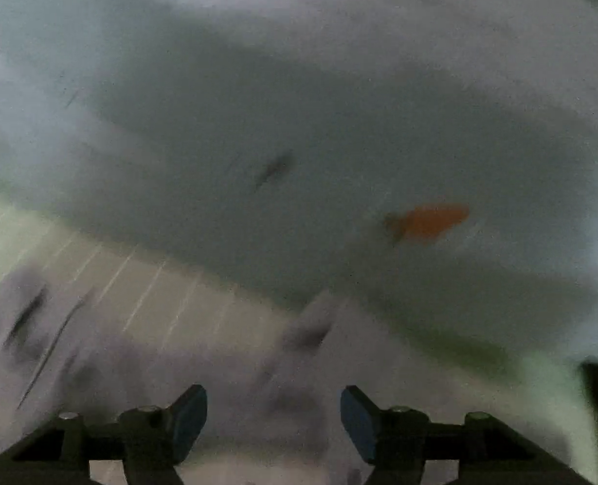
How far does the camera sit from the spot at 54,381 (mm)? roughly 208 mm
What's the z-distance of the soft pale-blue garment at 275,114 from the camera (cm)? roughly 23.9 cm
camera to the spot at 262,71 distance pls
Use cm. roughly 21.8 cm
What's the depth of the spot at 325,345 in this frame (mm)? roughly 323 mm
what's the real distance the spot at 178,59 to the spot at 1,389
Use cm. roughly 26.8 cm
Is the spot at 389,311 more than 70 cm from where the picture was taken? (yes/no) no
